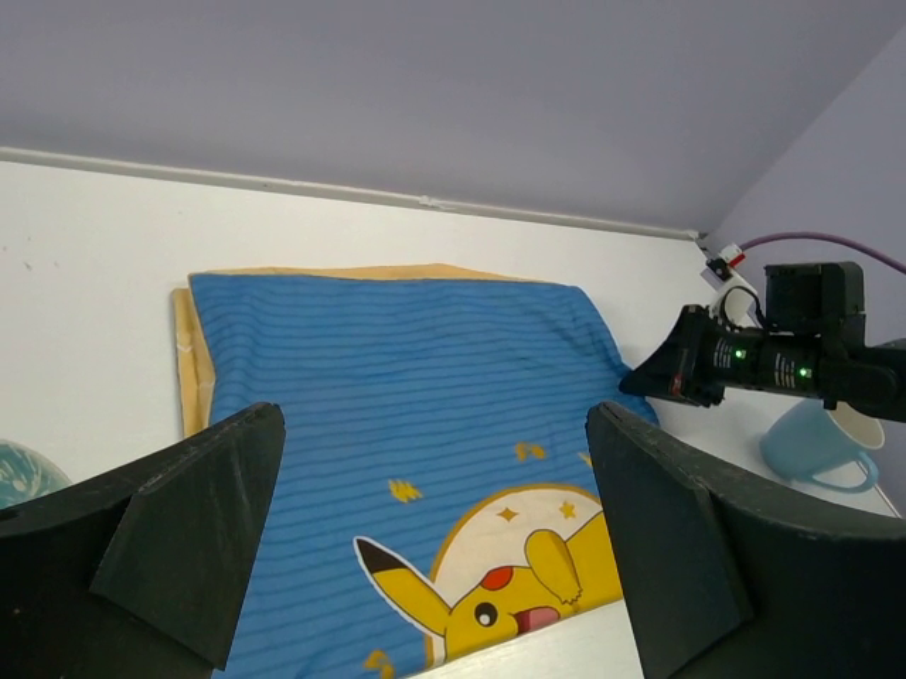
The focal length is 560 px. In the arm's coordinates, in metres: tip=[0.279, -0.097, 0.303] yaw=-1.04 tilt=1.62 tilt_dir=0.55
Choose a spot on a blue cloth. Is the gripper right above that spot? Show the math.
Blue cloth: pixel (414, 382)
Spot straight below the gripper: (290, 656)
Gap right in the picture ≈ 0.070 m
Gap up in the picture ≈ 0.240 m
Picture right, in the arm's axes = (cos(yaw), sin(yaw)) = (cos(-1.04), sin(-1.04)) = (0.506, -0.862)
Picture up, in the arm's axes = (-sin(yaw), cos(yaw)) = (0.862, 0.506)
Move = gap right × picture right + gap up × picture up = 0.070 × (0.506, -0.862) + 0.240 × (0.862, 0.506) = (0.242, 0.061) m
New position = tip + move = (0.279, -0.097) + (0.242, 0.061) = (0.521, -0.036) m
Distance to move = √(0.242² + 0.061²) = 0.250 m
Lined up (within 0.02 m)? 0.250 ≥ 0.02, so no
